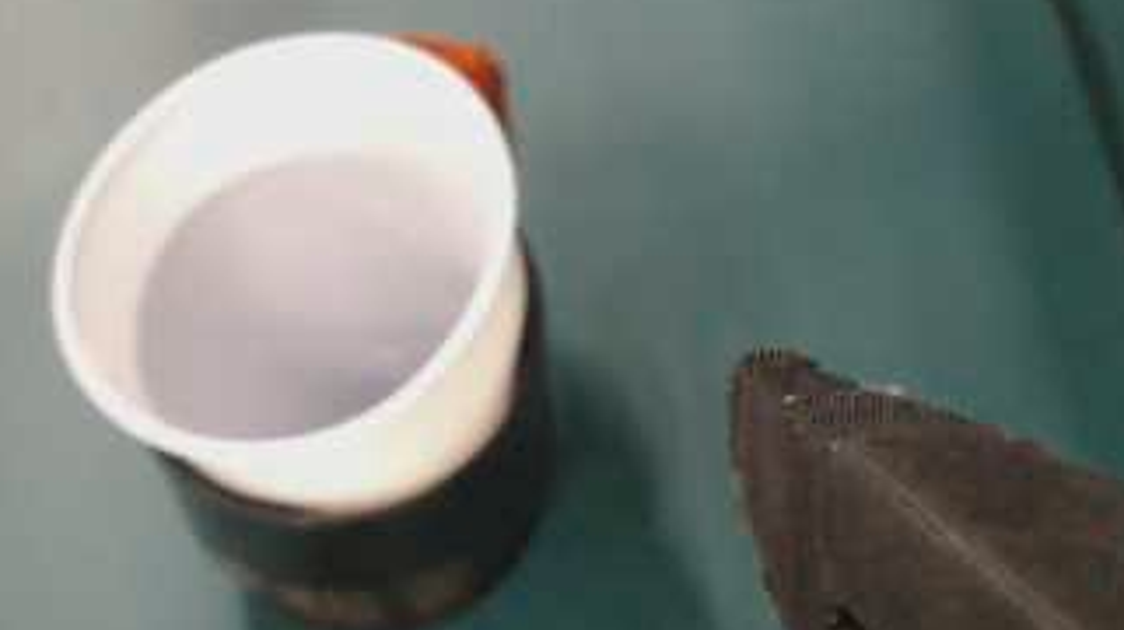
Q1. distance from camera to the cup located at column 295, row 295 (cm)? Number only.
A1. 39.6

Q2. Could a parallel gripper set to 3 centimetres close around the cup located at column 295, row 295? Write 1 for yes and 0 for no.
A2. 0

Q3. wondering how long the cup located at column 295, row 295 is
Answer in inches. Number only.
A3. 3.8

